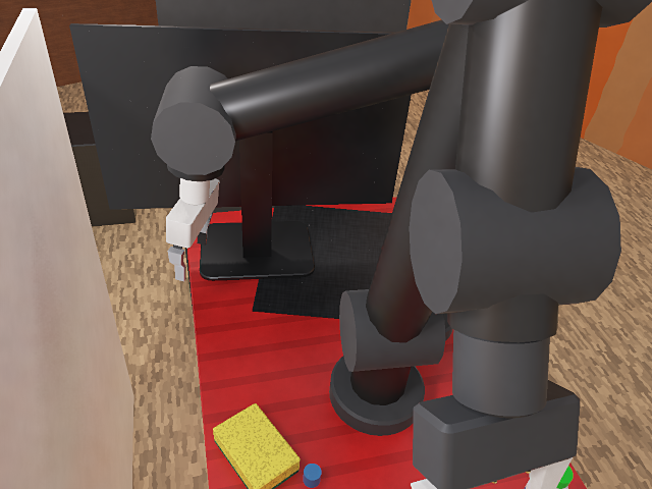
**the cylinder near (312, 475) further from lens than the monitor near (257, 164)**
No.

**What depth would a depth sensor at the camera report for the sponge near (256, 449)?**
0.739 m.

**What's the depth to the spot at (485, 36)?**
0.359 m.

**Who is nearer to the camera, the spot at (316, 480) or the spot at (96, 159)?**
The spot at (316, 480).

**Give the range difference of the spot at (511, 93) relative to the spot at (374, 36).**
-0.500 m.

